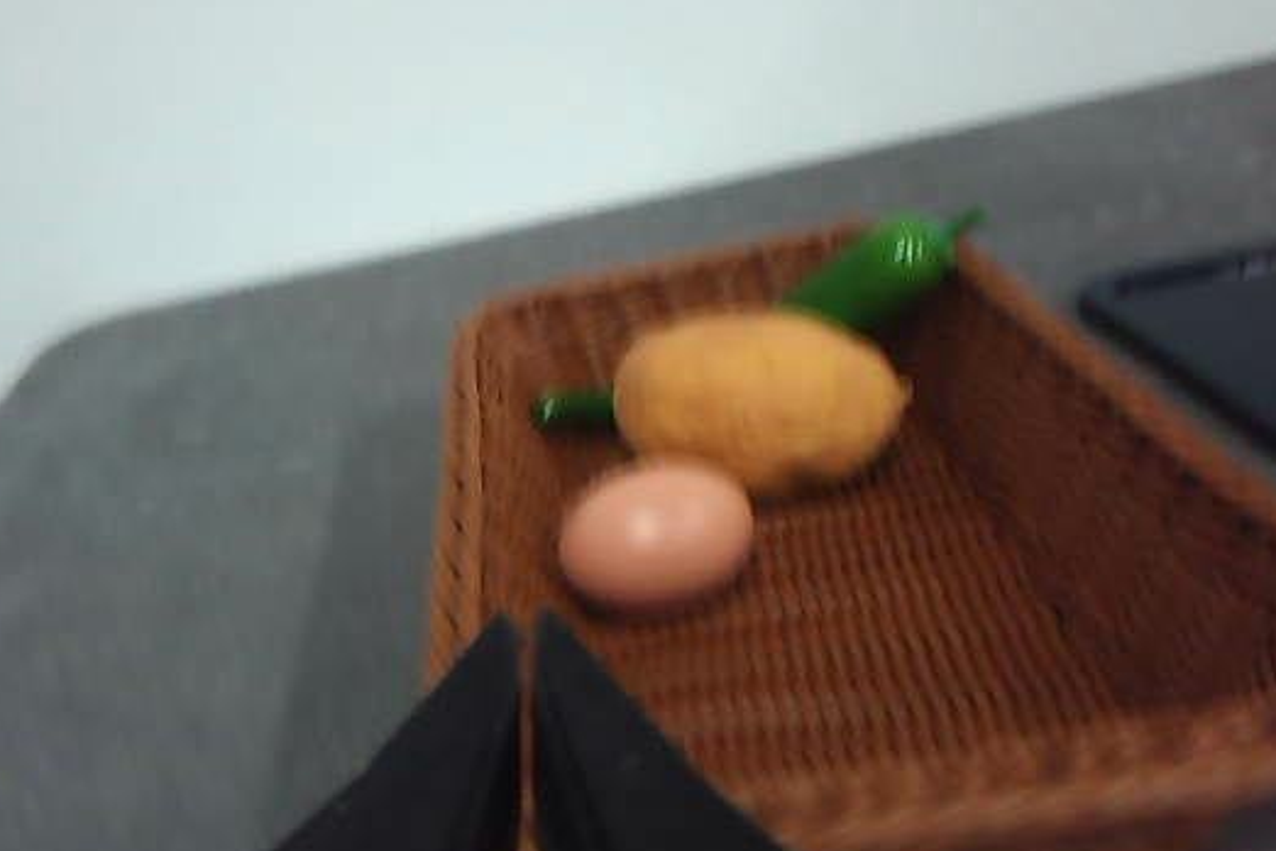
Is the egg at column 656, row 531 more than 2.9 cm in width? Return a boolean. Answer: true
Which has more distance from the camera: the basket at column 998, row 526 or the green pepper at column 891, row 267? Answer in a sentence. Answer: The green pepper sits farther back.
